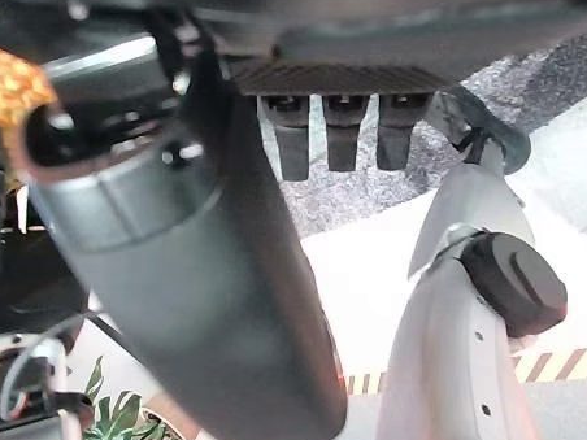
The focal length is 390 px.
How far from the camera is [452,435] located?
217mm

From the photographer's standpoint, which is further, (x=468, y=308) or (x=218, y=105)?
(x=468, y=308)

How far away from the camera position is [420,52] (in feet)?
0.195

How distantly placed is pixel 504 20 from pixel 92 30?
5.6 cm

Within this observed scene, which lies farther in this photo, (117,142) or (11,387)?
(11,387)

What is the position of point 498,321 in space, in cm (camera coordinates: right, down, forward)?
(15.1, 7.4, 28.8)

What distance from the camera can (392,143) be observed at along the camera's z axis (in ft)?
0.474

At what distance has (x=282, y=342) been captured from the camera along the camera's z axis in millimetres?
77

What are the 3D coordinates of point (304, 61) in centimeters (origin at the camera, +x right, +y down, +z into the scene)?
(0.2, -2.6, 6.4)

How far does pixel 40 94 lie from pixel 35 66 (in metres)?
0.251

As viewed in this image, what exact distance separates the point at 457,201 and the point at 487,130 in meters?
0.321

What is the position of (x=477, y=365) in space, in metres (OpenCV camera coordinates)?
(0.116, 0.092, 0.248)

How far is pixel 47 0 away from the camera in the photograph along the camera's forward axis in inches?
2.01

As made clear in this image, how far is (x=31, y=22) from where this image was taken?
0.052m

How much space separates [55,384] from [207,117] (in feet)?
0.902

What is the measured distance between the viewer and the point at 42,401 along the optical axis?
25.4cm

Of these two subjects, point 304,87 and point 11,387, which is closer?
point 304,87

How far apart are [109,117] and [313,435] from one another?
3.25 inches

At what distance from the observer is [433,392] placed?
0.787 feet

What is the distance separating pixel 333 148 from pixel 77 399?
0.251 meters

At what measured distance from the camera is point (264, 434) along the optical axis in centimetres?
9.1
